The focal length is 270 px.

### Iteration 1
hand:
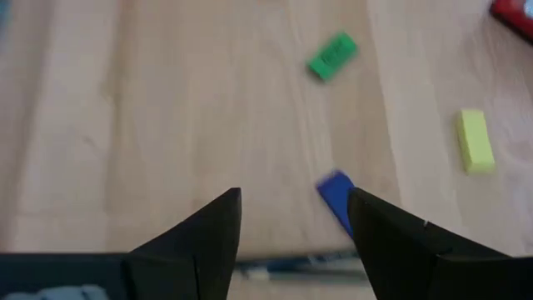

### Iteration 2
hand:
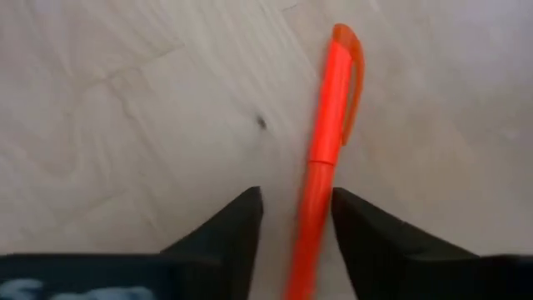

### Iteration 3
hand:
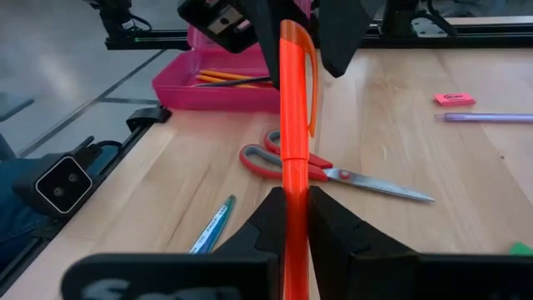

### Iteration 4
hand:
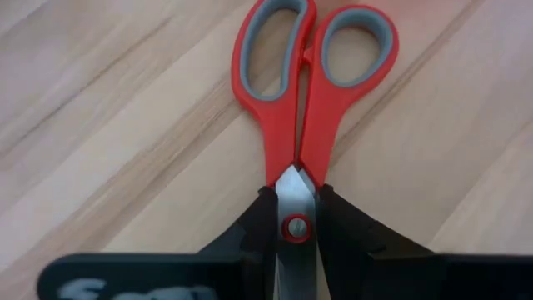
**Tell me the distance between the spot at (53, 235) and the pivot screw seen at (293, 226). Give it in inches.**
Around 4.1 inches

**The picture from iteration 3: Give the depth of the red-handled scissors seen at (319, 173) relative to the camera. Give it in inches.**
Around 10.6 inches

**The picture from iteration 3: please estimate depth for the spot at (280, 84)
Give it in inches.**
Around 4.5 inches

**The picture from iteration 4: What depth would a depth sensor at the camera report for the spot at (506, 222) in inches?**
Around 3.9 inches

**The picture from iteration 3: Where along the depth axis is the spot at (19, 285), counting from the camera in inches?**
Around 8.5 inches

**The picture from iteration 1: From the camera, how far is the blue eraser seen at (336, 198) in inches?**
Around 6.9 inches

